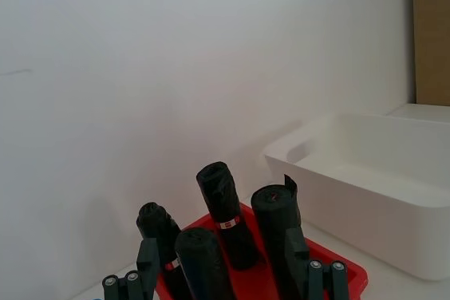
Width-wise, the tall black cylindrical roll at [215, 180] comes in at 3.7 cm.
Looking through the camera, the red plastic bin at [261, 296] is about 40.2 cm away.
